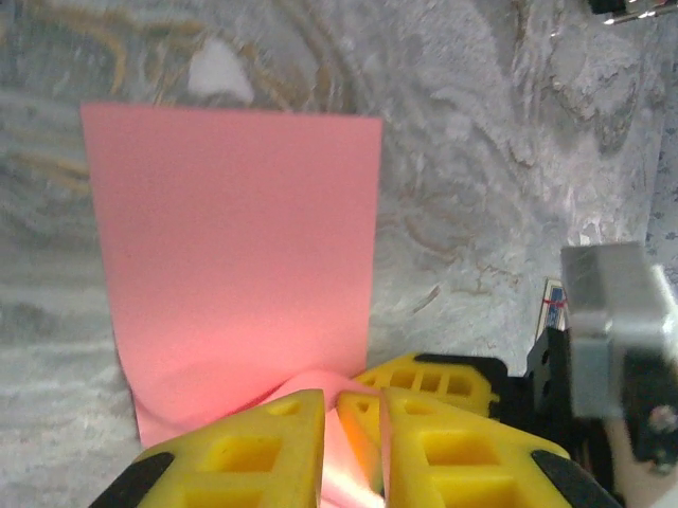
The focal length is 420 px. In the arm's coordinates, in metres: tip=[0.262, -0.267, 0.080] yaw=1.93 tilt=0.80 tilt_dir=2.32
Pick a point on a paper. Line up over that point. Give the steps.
Paper: at (236, 216)
Going straight down, the gripper lands at: (214, 335)
Error right in the picture ≈ 0.009 m
Error up in the picture ≈ 0.039 m
Picture right, in the arm's axes = (cos(yaw), sin(yaw)) = (cos(1.93), sin(1.93)) = (-0.352, 0.936)
Picture up, in the arm's axes = (-sin(yaw), cos(yaw)) = (-0.936, -0.352)
Move = error right * picture right + error up * picture up = 0.009 * (-0.352, 0.936) + 0.039 * (-0.936, -0.352) = (-0.040, -0.005) m
New position = tip + move = (0.262, -0.267) + (-0.040, -0.005) = (0.222, -0.272) m
Distance to move = sqrt((-0.040)^2 + (-0.005)^2) = 0.040 m
Lined up already (within 0.02 m)? 0.040 >= 0.02, so no
